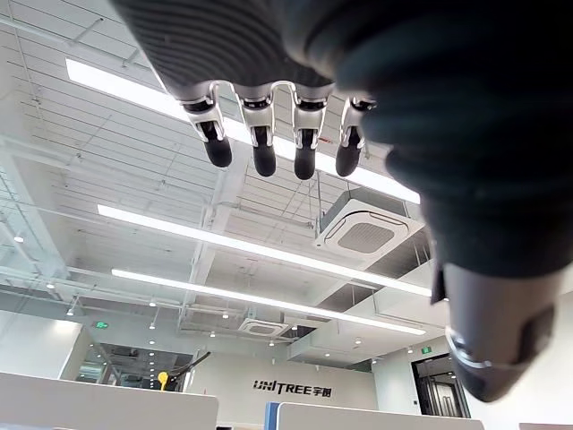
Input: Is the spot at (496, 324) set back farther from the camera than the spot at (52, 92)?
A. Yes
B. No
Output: B
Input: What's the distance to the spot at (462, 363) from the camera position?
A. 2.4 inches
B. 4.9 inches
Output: A
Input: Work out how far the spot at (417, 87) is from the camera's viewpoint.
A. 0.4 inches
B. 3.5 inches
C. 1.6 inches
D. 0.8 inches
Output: C
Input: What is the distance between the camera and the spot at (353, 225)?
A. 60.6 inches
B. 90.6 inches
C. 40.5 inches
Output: B
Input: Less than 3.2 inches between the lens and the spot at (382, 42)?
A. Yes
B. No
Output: A
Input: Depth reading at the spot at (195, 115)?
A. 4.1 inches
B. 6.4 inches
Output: A
